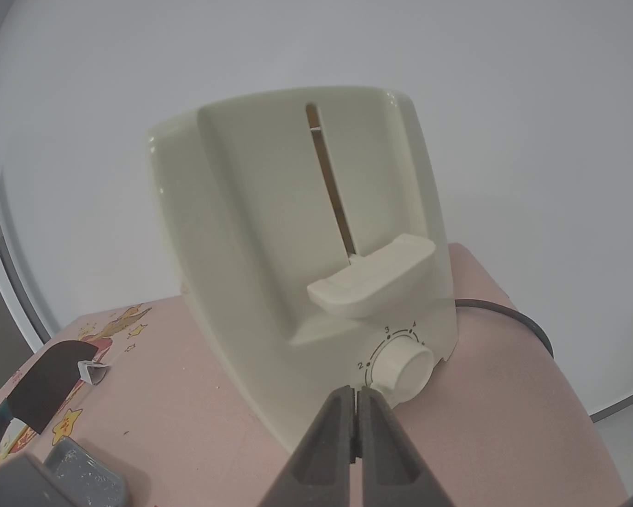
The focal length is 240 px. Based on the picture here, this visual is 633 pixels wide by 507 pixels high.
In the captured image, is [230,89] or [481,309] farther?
[230,89]

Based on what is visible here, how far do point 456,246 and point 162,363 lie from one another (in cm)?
38.8

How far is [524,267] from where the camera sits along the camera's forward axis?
274 millimetres

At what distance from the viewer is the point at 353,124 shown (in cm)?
8.6

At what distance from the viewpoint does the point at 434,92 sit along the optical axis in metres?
0.23

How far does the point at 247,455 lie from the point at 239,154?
0.15 metres

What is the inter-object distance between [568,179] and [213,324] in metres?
0.42

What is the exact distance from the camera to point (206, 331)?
7.4cm

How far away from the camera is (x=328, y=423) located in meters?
0.06

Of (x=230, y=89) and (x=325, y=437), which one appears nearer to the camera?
(x=325, y=437)

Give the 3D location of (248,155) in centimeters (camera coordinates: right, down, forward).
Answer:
(-2.1, -3.0, 7.1)

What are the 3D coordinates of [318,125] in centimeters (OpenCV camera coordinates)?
(0.0, -4.6, 8.1)

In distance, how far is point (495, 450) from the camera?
69mm

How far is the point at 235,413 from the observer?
0.482 ft

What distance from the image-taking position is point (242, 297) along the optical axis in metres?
0.07

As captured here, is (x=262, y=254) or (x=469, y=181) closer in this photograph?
(x=262, y=254)

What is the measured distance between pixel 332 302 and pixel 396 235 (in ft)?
0.16

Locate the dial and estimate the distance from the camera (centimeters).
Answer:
(404, 369), 8.6 centimeters
